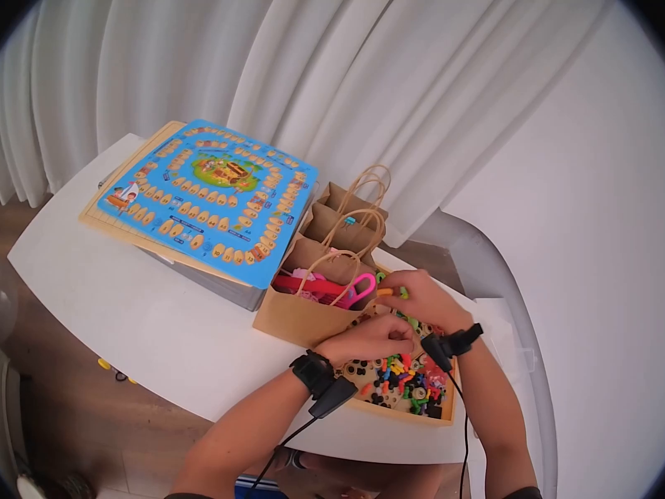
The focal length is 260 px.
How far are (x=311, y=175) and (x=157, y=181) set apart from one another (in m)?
0.270

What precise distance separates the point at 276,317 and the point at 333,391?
5.04 inches

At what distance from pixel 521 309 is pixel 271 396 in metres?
1.646

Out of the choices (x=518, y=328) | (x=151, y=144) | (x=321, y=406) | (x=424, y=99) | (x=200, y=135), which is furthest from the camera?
(x=518, y=328)

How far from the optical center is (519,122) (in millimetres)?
776

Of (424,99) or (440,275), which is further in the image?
(440,275)

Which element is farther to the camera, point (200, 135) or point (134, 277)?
point (200, 135)

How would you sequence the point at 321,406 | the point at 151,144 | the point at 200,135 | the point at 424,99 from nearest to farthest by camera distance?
the point at 321,406, the point at 151,144, the point at 200,135, the point at 424,99

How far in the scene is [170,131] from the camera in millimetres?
379

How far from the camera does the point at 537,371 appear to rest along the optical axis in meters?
1.083

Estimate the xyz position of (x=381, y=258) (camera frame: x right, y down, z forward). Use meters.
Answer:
(0.124, 0.022, 0.645)

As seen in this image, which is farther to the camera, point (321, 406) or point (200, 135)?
point (200, 135)

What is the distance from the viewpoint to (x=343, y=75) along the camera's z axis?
1.944ft

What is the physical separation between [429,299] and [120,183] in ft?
1.676

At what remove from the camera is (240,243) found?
1.025 ft

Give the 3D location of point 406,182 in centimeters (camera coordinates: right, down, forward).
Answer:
(28.0, -25.5, 92.5)

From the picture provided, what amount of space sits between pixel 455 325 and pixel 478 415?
0.155m

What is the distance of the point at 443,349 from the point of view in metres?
0.361

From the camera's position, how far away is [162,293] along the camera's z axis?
1.152 feet

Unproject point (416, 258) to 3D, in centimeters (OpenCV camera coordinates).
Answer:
(55.3, 5.8, 161.8)

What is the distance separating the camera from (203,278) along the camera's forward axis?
1.182 ft

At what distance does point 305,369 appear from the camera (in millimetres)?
299

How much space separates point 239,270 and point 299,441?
28.1 centimetres
